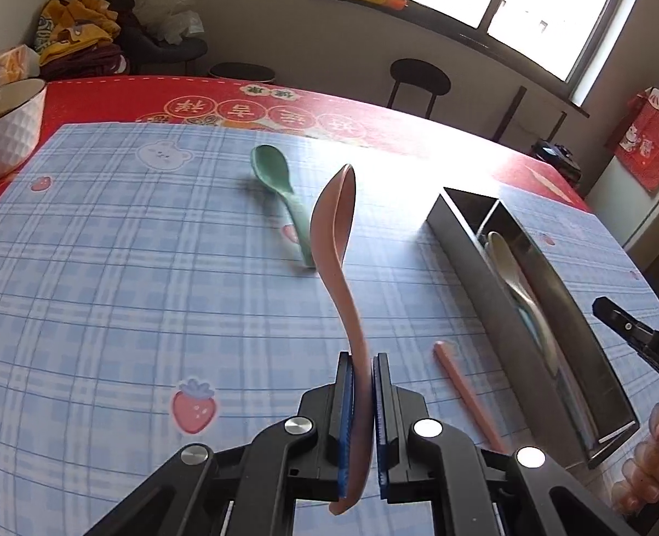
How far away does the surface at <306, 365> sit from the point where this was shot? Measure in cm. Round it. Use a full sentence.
The range from the camera to the surface at <306, 365> is 19 cm.
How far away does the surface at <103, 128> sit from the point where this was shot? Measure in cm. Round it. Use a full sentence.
The range from the camera to the surface at <103, 128> is 32 cm.
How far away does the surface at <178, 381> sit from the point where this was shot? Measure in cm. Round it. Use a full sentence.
The range from the camera to the surface at <178, 381> is 16 cm.
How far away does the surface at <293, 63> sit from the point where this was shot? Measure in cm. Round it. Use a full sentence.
The range from the camera to the surface at <293, 63> is 108 cm.
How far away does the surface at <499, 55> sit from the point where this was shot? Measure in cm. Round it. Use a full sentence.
The range from the camera to the surface at <499, 55> is 112 cm.
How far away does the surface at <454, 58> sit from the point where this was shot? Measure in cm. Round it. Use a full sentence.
The range from the camera to the surface at <454, 58> is 113 cm.
